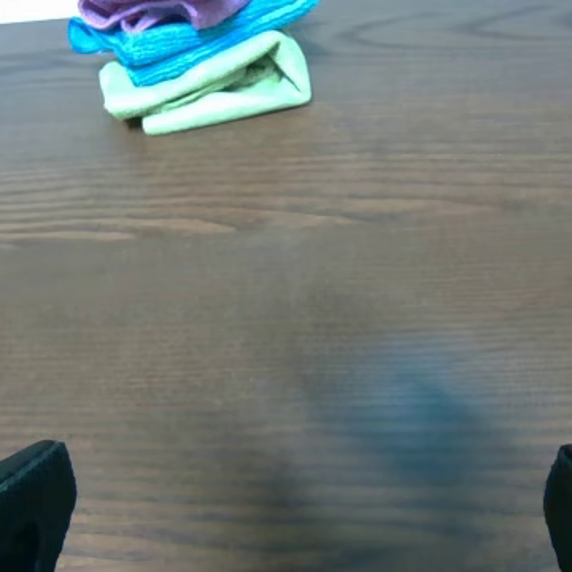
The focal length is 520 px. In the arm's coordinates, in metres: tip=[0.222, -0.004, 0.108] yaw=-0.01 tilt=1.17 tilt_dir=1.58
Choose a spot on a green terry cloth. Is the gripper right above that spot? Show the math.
Green terry cloth: at (248, 81)
Where the gripper would land: below the image
Gap right in the image ~ -0.046 m
Gap up in the image ~ 0.337 m
Image right, in the arm's axes = (cos(yaw), sin(yaw)) = (cos(-0.01), sin(-0.01)) = (1.000, -0.010)
Image up, in the arm's axes = (-sin(yaw), cos(yaw)) = (0.010, 1.000)
Move = gap right * image right + gap up * image up = -0.046 * (1.000, -0.010) + 0.337 * (0.010, 1.000) = (-0.043, 0.337) m
New position = tip + move = (0.222, -0.004) + (-0.043, 0.337) = (0.179, 0.333) m
Length of the move = sqrt((-0.043)**2 + 0.337**2) = 0.340 m
Lined up (within 0.02 m)? 0.340 >= 0.02, so no
